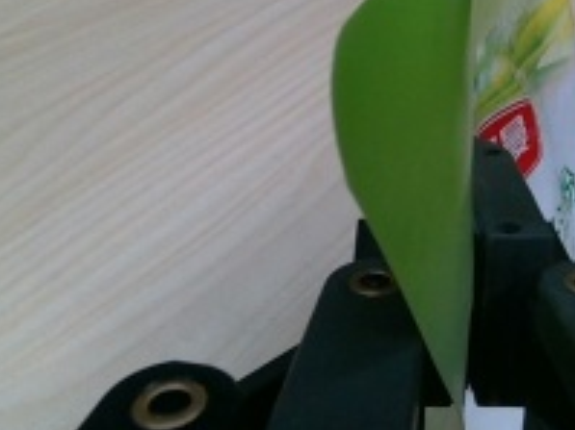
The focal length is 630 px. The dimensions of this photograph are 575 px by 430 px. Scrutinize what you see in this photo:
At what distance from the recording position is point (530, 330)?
80mm

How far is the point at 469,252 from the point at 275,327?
0.576ft

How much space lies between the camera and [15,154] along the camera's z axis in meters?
0.29

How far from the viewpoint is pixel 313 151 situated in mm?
303

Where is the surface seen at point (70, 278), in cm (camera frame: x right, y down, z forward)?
(-8.1, 2.4, 26.0)

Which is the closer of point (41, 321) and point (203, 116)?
point (41, 321)

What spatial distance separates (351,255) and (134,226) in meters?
0.09

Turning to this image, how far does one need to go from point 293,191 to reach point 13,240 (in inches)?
4.41

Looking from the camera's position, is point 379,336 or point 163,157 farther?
point 163,157

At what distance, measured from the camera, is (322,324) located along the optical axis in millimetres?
72

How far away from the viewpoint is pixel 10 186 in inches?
11.21

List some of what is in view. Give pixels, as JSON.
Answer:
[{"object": "bag", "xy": [429, 113]}]

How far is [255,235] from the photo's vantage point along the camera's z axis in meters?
0.27

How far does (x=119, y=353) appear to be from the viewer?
242 mm

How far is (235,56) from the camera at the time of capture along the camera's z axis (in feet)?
1.12

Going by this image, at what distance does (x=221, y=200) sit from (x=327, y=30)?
0.14 meters

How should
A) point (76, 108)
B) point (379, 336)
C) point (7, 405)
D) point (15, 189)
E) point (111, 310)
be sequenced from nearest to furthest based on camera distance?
1. point (379, 336)
2. point (7, 405)
3. point (111, 310)
4. point (15, 189)
5. point (76, 108)

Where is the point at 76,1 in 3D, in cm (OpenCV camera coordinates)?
(-11.2, -11.7, 36.2)
